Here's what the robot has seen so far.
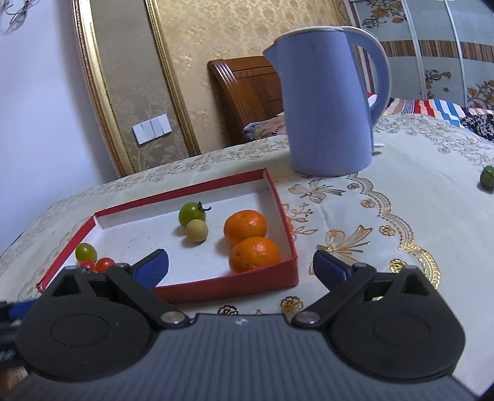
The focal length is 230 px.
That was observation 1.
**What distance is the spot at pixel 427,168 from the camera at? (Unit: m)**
0.274 metres

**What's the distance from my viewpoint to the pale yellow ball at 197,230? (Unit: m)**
0.263 metres

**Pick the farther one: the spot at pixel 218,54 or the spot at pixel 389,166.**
the spot at pixel 218,54

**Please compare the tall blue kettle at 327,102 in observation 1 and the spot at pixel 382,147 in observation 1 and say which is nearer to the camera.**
the tall blue kettle at 327,102 in observation 1

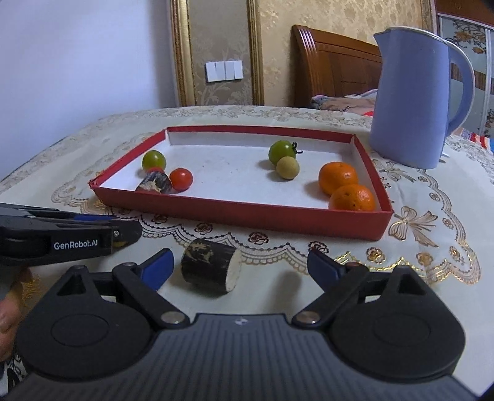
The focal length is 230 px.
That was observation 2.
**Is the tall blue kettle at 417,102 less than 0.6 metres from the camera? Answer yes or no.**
yes

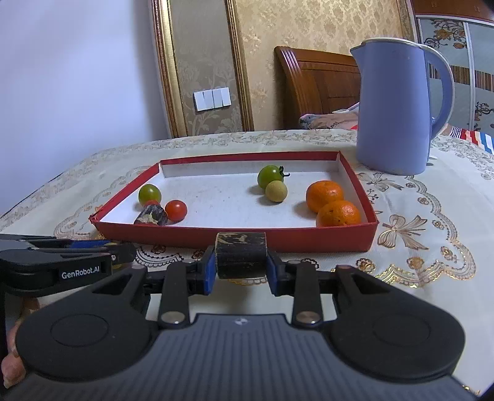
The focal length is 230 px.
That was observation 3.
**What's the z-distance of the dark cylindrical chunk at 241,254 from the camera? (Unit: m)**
0.133 metres

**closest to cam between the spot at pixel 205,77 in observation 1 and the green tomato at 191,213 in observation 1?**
the green tomato at 191,213 in observation 1

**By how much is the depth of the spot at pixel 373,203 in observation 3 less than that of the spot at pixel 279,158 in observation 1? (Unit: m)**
0.197 metres

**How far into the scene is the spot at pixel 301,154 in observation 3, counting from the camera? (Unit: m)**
0.354 metres

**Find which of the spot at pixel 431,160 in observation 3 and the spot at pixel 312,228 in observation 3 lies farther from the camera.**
the spot at pixel 431,160 in observation 3

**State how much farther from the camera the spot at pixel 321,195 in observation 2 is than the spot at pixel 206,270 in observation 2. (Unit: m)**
0.100 metres

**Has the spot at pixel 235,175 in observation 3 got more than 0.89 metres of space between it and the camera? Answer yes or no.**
no

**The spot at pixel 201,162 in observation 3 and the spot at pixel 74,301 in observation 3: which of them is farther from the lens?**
the spot at pixel 201,162 in observation 3

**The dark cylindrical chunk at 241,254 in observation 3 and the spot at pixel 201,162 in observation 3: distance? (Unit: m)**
0.287 metres

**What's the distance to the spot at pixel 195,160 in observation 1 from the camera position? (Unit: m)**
0.615 metres

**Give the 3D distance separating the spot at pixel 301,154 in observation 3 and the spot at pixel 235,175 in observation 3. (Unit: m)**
0.114 metres

